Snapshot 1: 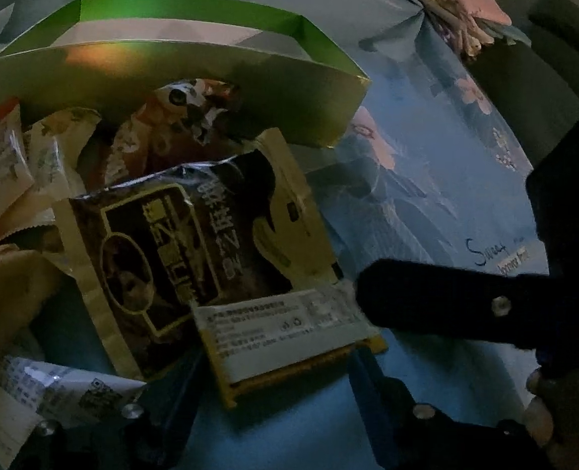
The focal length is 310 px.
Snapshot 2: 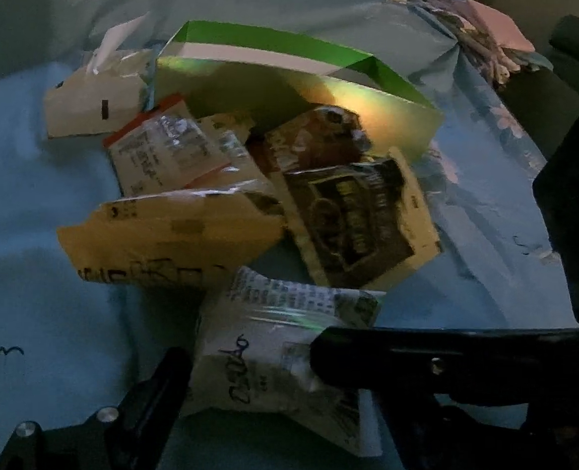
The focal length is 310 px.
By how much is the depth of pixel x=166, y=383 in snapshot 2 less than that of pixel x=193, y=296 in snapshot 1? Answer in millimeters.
41 mm
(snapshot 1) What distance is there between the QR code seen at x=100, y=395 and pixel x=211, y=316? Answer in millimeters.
55 mm
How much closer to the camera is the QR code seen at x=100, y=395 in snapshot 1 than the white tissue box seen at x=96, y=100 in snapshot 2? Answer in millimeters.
122 mm
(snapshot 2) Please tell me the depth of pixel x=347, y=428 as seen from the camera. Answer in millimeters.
87 mm
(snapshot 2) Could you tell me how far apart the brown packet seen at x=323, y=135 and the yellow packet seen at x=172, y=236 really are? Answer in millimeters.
155 mm
